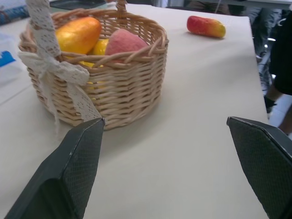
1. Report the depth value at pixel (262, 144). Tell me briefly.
By my estimate, pixel (262, 144) is 2.8 in from the camera.
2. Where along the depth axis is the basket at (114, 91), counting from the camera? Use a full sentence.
The distance from the camera to the basket at (114, 91) comes out to 7.2 in.
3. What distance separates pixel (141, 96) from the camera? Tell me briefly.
The depth of pixel (141, 96) is 8.4 in.
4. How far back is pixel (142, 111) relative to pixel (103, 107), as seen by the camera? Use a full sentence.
Pixel (142, 111) sits deeper in the scene than pixel (103, 107), by 1.7 in.
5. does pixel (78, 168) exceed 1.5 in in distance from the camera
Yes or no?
Yes.
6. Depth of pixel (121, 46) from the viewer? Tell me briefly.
The camera sees pixel (121, 46) at a depth of 8.2 in.
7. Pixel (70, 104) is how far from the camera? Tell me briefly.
The distance from the camera to pixel (70, 104) is 7.4 in.
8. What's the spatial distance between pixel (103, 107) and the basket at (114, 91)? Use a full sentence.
The distance separating pixel (103, 107) and the basket at (114, 91) is roughly 0.8 in.
